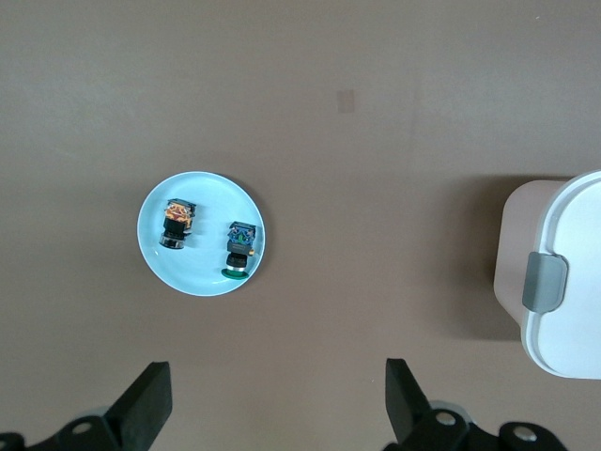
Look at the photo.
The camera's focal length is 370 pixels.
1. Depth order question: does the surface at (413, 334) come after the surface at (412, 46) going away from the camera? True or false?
True
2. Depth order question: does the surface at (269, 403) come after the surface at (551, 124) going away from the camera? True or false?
True
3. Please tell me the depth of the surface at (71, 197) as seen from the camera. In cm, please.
53.1 centimetres
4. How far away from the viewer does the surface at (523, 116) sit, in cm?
48.8 centimetres
